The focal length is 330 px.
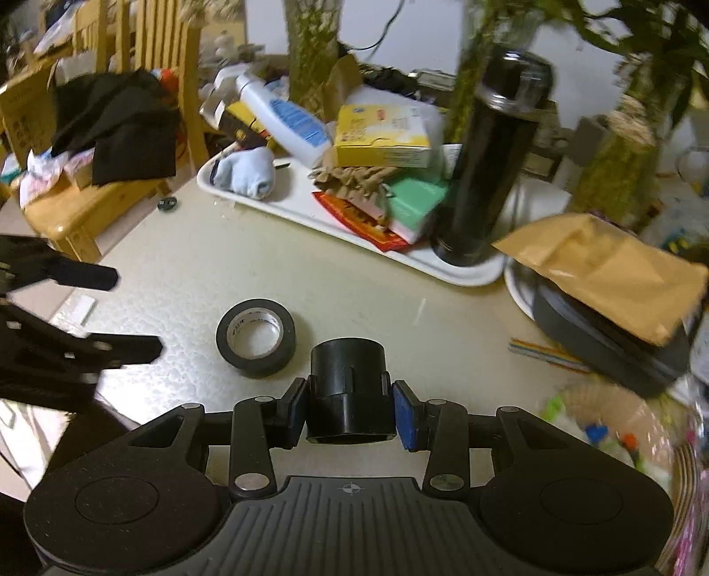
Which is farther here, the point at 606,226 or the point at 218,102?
the point at 218,102

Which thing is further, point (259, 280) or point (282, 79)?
point (282, 79)

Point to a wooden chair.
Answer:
(140, 37)

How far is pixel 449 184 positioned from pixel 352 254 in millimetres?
128

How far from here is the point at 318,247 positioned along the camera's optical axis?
1.197 feet

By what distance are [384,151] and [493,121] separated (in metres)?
0.122

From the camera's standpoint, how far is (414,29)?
2.188 feet

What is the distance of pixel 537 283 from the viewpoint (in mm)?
281

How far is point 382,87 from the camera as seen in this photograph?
0.594m

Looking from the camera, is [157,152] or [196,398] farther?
[157,152]

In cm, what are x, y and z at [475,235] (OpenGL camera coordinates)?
(12.8, 7.4, -32.0)

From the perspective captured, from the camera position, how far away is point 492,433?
0.269 ft

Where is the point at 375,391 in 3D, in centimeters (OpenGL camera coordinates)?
(0.9, -3.4, -13.0)

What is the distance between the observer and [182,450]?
6.3 cm

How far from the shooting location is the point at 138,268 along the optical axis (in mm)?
338

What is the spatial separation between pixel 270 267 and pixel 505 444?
31.1cm

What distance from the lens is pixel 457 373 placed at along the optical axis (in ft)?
0.951

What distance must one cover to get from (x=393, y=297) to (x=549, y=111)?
0.576 m
